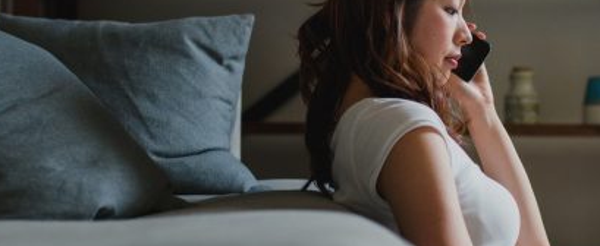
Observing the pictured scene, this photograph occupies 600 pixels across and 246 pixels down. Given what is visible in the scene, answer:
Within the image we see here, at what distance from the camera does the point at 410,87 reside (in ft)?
4.32

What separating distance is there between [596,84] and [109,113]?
6.28 ft

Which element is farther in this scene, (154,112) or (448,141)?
(154,112)

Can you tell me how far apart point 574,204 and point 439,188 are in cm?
223

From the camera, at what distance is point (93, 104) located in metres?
1.36

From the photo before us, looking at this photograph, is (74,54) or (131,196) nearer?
(131,196)

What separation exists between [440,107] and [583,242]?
1932 millimetres

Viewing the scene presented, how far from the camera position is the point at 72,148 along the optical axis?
127 cm

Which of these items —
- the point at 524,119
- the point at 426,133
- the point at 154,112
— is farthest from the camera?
the point at 524,119

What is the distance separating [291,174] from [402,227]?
2.17 metres

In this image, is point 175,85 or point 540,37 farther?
point 540,37

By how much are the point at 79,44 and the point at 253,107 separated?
1410 millimetres

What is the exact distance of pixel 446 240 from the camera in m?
1.04

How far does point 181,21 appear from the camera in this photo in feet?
6.30

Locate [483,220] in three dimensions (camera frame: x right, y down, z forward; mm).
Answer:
(214, 114, 1250)

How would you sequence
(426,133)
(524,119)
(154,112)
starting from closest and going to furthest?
(426,133)
(154,112)
(524,119)

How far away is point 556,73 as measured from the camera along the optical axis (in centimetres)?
318

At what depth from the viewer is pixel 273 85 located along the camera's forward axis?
3213 mm

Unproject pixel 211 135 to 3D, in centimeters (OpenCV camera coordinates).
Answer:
(-15, 2, 188)

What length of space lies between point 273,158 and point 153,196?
186 centimetres

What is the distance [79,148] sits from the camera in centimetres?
128

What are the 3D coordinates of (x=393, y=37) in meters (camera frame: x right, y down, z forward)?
(0.12, -0.11, 1.32)

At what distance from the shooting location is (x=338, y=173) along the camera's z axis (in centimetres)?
133
